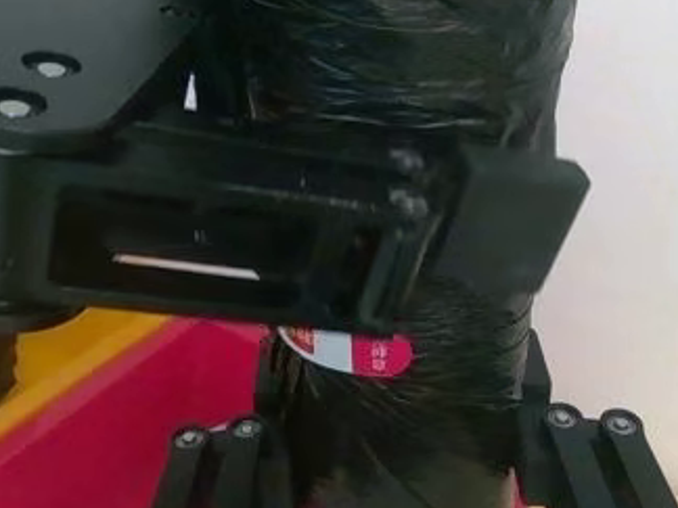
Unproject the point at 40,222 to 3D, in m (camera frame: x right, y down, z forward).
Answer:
(-0.033, -0.004, 0.091)

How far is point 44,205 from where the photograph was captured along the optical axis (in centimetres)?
9.0

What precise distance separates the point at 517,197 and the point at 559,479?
0.057 metres

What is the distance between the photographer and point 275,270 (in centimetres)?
11.6

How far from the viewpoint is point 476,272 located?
0.413 ft

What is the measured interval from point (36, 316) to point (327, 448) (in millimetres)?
69

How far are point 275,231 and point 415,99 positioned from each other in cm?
2.7

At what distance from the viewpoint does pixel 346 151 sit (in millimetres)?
113

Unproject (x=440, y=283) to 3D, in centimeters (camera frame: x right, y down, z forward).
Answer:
(1.6, 0.4, 12.8)

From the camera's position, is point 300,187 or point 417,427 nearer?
point 300,187

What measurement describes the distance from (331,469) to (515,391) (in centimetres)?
3.6

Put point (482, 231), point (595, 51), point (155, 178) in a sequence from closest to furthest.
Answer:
point (155, 178) < point (482, 231) < point (595, 51)

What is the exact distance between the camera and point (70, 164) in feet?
0.286

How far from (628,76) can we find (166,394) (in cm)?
25.0

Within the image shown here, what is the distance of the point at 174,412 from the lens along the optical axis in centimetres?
40.5

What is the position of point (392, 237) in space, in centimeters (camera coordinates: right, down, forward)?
(0.7, -0.2, 11.1)

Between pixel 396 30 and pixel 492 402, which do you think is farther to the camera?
pixel 492 402

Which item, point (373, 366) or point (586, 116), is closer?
point (373, 366)

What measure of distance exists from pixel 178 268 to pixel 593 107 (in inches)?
10.26

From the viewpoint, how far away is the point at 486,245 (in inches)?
4.80

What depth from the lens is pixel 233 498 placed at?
143mm

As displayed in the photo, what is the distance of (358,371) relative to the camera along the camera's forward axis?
0.139 meters

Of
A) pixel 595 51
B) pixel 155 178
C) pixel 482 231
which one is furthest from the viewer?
pixel 595 51
